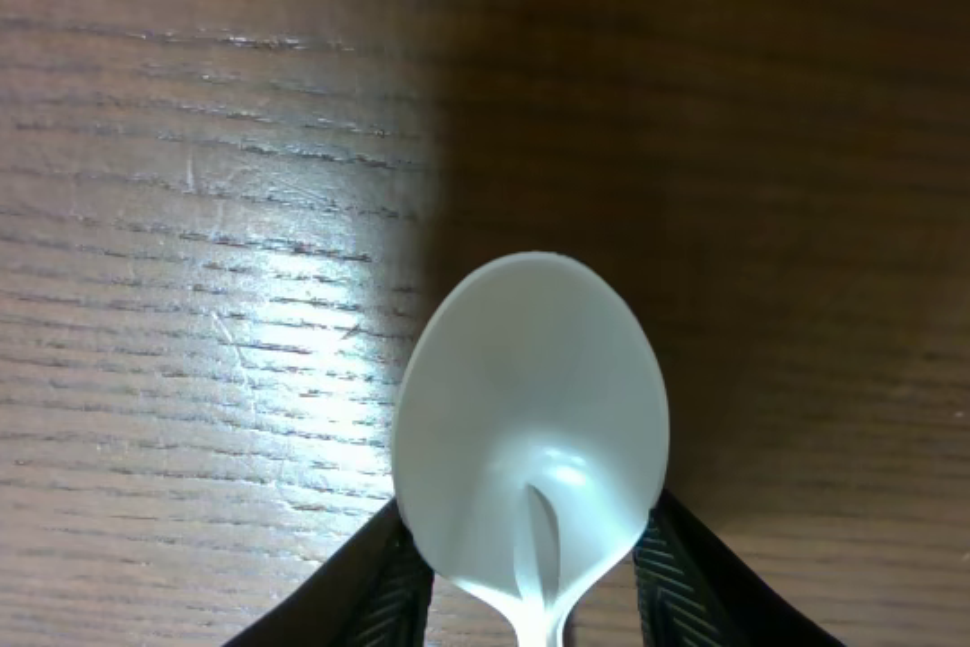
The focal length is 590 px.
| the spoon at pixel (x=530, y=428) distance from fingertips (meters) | 0.026 |
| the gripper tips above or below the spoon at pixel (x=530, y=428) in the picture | below |
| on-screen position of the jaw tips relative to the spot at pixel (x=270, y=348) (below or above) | below |
